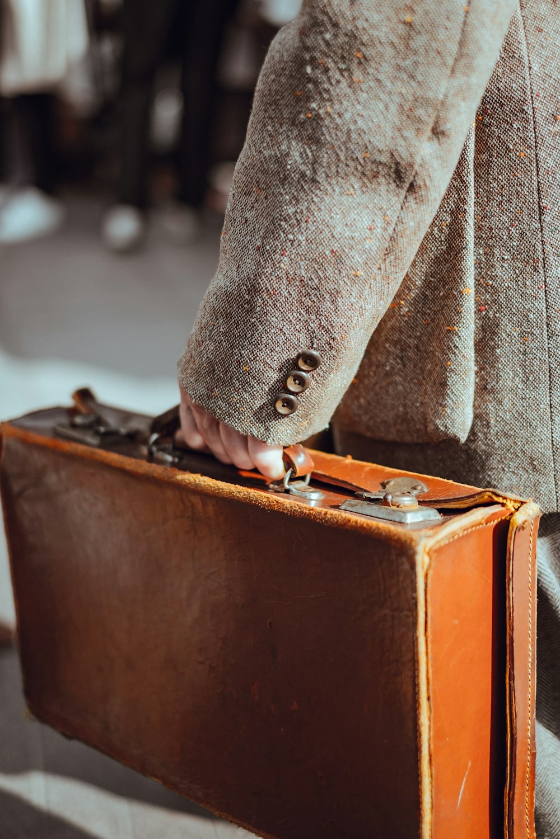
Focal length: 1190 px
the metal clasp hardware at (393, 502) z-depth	73.0 centimetres
